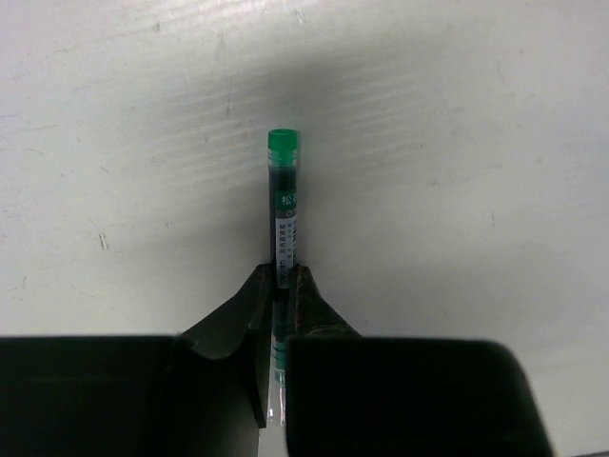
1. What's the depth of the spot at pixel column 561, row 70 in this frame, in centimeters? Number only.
11.9
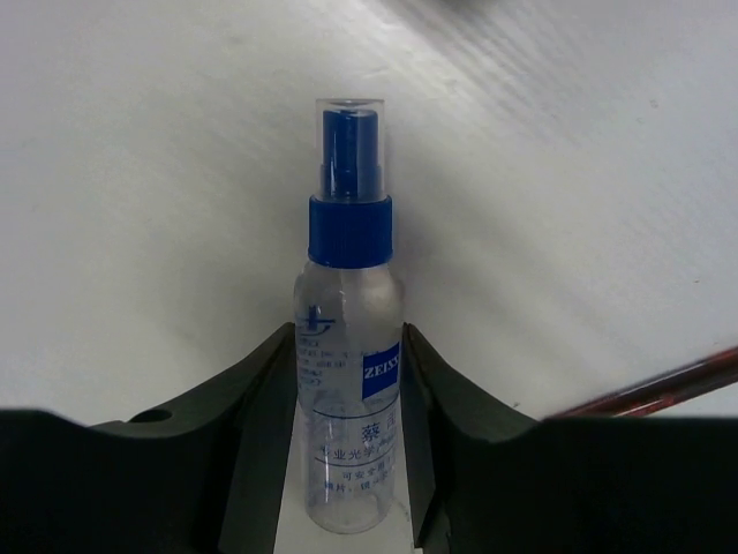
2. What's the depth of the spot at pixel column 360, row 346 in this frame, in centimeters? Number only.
12.4
